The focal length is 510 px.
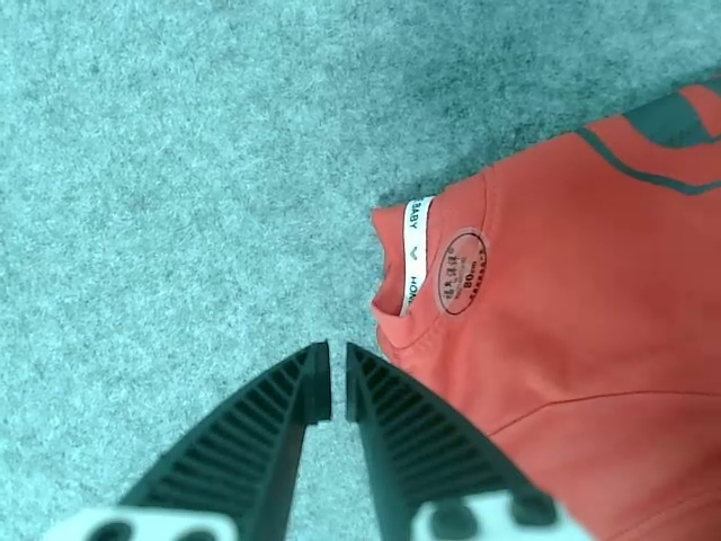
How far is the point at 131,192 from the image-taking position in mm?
245

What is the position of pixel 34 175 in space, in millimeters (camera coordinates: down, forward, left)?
(-47, 252, 160)

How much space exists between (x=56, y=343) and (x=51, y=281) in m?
0.033

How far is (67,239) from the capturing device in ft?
0.834

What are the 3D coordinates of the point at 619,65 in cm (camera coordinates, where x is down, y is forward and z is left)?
(-8.2, 20.4, -10.4)

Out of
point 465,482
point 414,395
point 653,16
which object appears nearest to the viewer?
point 465,482

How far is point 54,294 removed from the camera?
260 mm

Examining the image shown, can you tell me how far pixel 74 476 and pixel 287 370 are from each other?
0.720 ft

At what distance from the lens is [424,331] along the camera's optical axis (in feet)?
0.650

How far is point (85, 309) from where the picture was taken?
259 mm

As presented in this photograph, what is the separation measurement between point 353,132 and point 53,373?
0.199m

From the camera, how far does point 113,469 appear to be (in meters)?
0.269

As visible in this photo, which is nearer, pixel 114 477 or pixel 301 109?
pixel 301 109

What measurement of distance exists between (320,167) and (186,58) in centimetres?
7.8

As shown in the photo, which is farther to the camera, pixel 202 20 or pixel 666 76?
pixel 202 20

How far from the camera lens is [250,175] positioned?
0.763ft

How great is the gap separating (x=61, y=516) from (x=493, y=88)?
12.29 inches

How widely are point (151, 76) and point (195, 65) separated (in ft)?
0.073

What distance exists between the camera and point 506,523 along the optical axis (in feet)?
0.236

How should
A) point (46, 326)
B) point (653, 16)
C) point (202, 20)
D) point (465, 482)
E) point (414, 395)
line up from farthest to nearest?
1. point (46, 326)
2. point (202, 20)
3. point (653, 16)
4. point (414, 395)
5. point (465, 482)

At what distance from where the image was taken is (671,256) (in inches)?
7.41

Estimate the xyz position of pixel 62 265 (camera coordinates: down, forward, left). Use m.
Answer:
(-0.003, 0.257, 0.149)

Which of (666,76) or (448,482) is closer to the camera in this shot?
(448,482)
